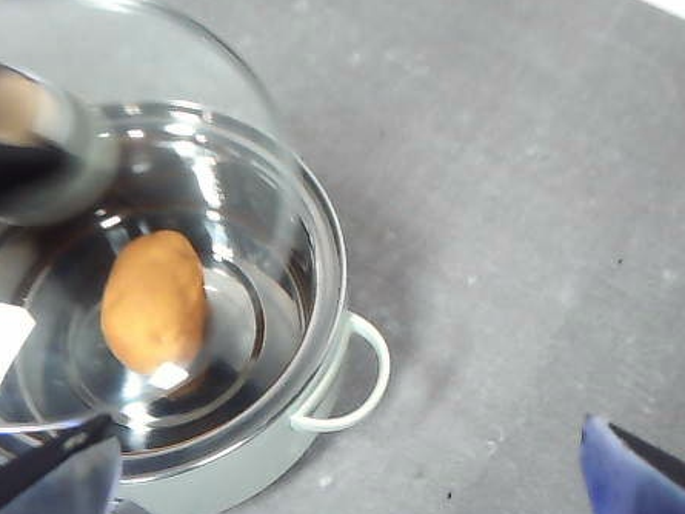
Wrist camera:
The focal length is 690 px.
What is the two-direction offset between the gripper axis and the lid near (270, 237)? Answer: 5.3 cm left and 5.5 cm down.
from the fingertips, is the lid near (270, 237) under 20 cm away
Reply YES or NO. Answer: NO.
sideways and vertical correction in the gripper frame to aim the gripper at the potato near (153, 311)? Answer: 11.8 cm left and 8.4 cm down.
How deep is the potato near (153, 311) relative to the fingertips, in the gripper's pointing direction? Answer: 26.6 cm.
